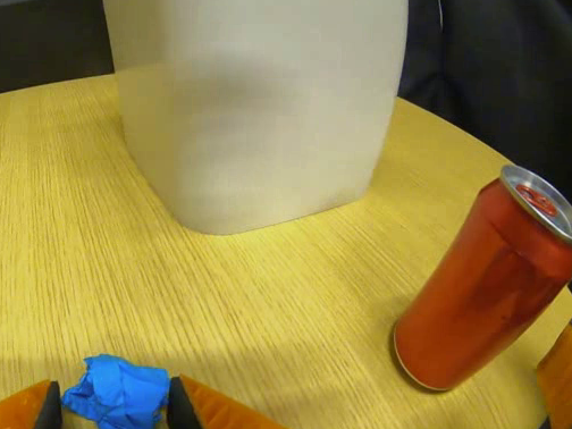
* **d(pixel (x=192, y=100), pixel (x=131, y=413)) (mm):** 157
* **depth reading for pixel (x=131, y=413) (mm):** 111
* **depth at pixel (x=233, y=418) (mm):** 107
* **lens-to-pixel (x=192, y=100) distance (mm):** 160
